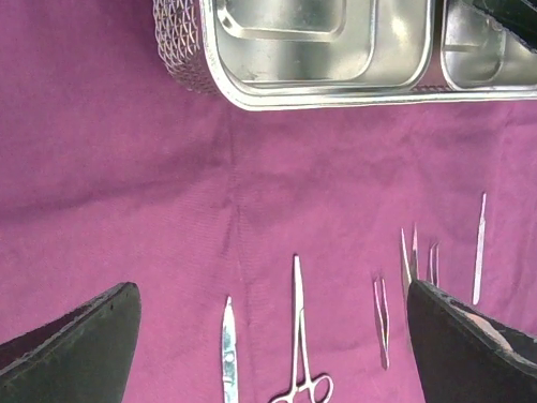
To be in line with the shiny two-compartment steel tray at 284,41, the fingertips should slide 7 millimeters right.
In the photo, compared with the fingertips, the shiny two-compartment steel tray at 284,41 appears higher.
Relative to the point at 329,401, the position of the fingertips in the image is higher.
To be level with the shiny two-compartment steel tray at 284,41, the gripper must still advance 183 millimeters.
